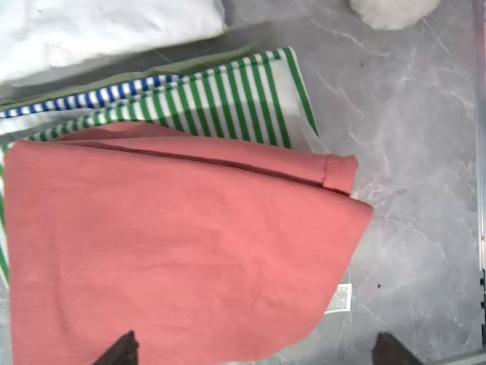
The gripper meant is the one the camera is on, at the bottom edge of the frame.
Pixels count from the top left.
* **the green-and-white striped garment seen at (243, 100) separation from fingertips:** 15.6 cm.
* **the white printed label seen at (344, 305) left/right of gripper:** Right.
* **axial distance tip to the coral garment seen at (183, 238):** 9.8 cm.
* **the coral garment seen at (183, 238) L/R of the fingertips:** Left.
* **end effector to the white printed label seen at (344, 305) axial:** 16.2 cm.
